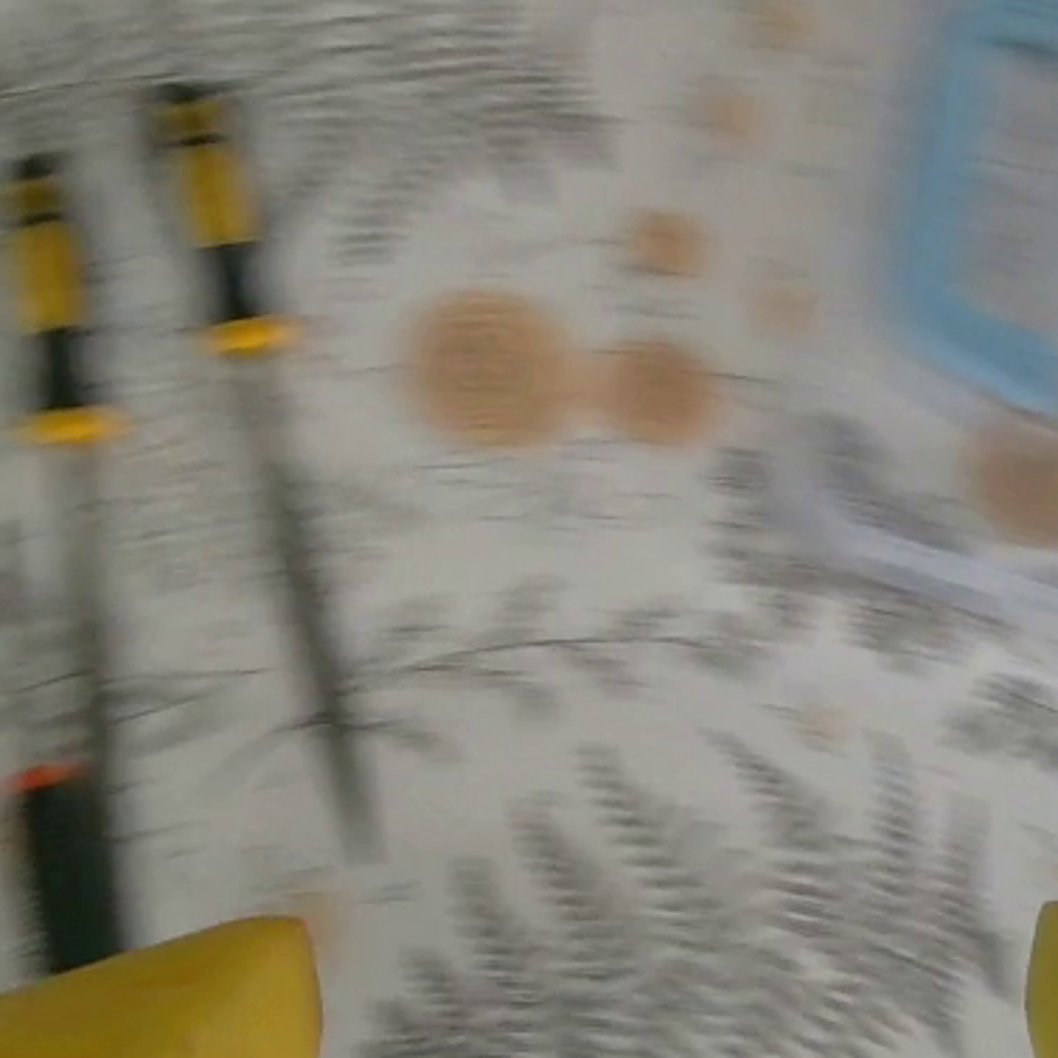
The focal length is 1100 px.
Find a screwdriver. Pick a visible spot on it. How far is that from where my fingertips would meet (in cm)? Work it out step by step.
Where the fingertips would meet: at (676, 963), depth ≈ 9.4 cm
Screwdriver: at (192, 113), depth ≈ 25.2 cm
Ahead = object depth - fingertip depth = 25.2 - 9.4 = 15.8 cm
Right of the fingertips ≈ -10.9 cm
Down from the fingertips ≈ -13.9 cm
Straight-line distance = sqrt(ahead^2 + right^2 + down^2) = sqrt(15.8^2 + (-10.9)^2 + (-13.9)^2) = 23.7 cm
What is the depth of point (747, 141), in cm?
29.1
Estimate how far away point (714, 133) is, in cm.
28.9
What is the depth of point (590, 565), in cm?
25.9
